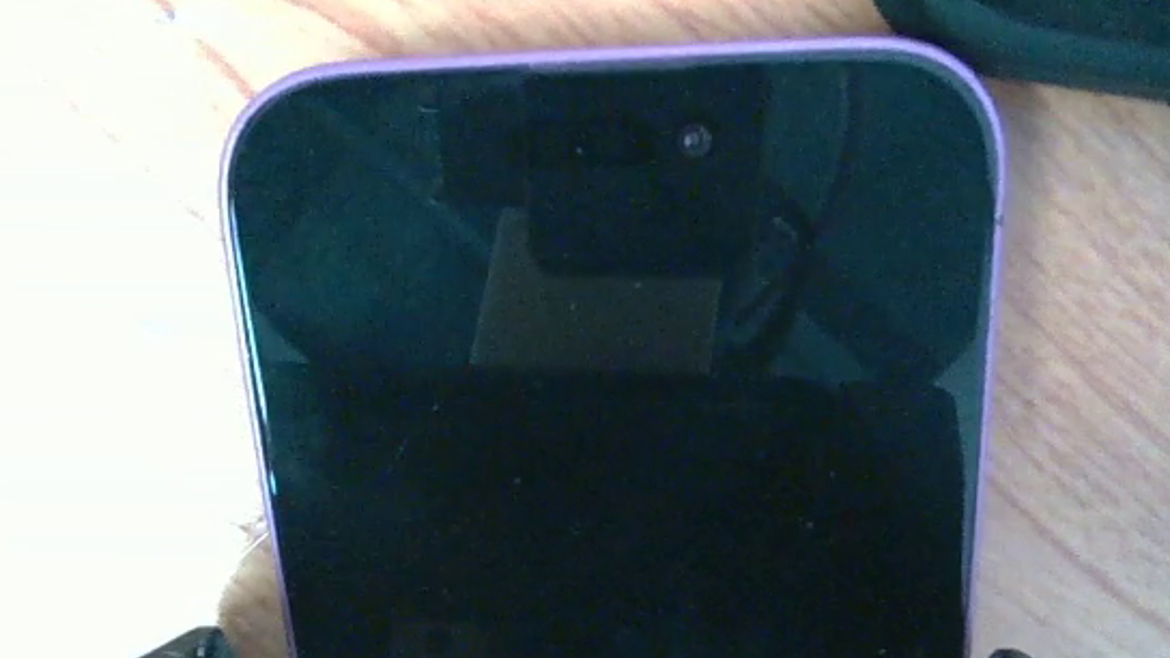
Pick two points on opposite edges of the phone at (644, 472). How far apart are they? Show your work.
Physical span ~ 7.3 cm
Edges: (265, 475), (979, 470)
Span in the image = sqrt((979 - 265)**2 + (475 - 470)**2) = 714 px
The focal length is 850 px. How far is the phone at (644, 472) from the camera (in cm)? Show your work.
Depth = focal length * physical span / span in the image = 850 * 7.3 / 714 = 8.7 cm
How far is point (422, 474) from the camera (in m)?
0.086
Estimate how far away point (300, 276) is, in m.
0.081
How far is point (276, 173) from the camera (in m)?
0.078
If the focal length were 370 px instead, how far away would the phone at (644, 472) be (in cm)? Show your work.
Depth = focal length * physical span / span in the image = 370 * 7.3 / 714 = 3.8 cm
